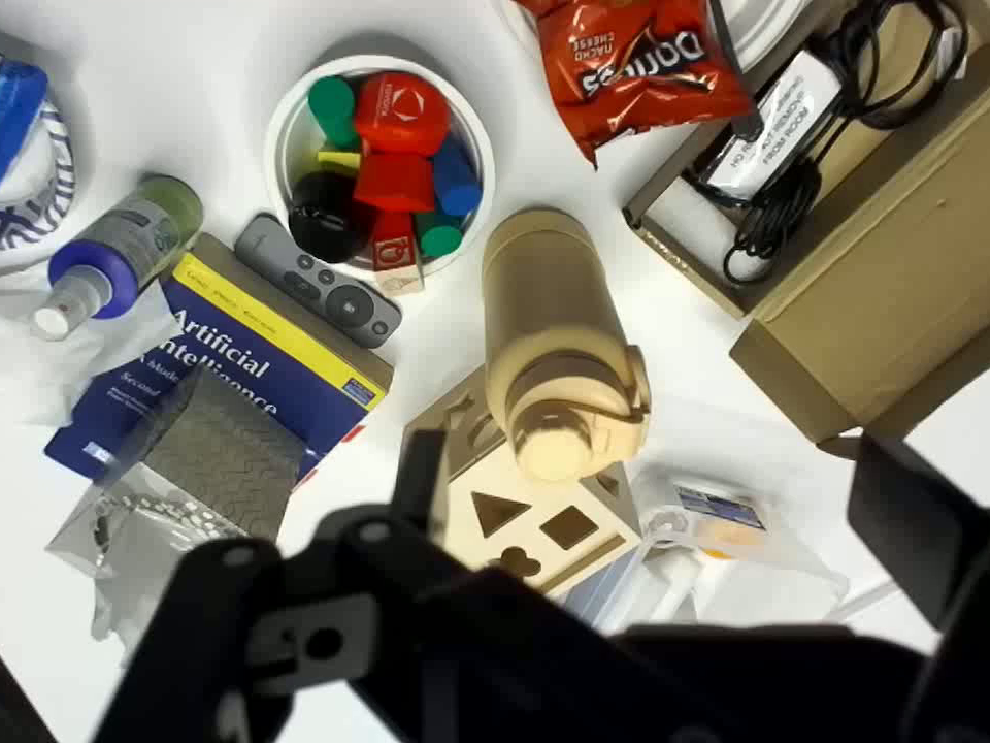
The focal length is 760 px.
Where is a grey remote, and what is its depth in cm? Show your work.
Location: (328, 292)
Edge pixels: (245, 230), (389, 335)
Apparent size = sqrt((389 - 245)^2 + (335 - 230)^2) = 178 px
Actual size ≈ 13.7 cm
Distance from the camera = focal length * actual size / apparent size = 760 * 13.7 / 178 = 58.5 cm
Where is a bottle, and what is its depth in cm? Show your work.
Location: (131, 244)
Edge pixels: (88, 227), (140, 291)
Apparent size = sqrt((140 - 88)^2 + (291 - 227)^2) = 82 px
Actual size ≈ 4.8 cm
Distance from the camera = focal length * actual size / apparent size = 760 * 4.8 / 82 = 44.5 cm
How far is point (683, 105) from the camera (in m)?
0.476
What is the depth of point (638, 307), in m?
0.629
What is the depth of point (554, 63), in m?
0.465
